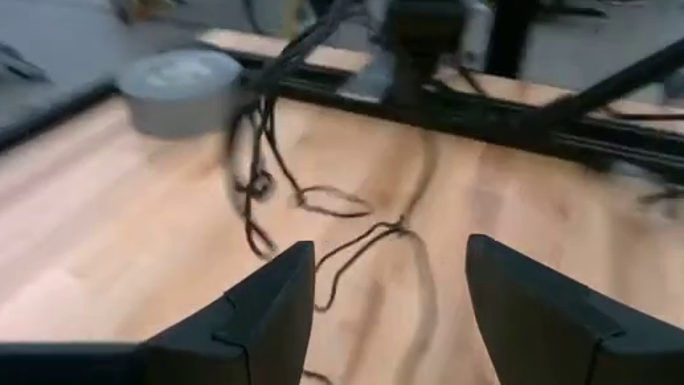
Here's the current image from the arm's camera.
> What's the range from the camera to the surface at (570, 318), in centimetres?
roughly 6.5 cm
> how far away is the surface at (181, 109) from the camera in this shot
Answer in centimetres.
roughly 45.7 cm
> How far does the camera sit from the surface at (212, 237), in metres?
roughly 0.359 m
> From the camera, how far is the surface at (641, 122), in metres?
roughly 0.500 m
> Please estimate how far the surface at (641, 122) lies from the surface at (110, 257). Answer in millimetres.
roughly 580 mm
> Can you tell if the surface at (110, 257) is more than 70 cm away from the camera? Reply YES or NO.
NO
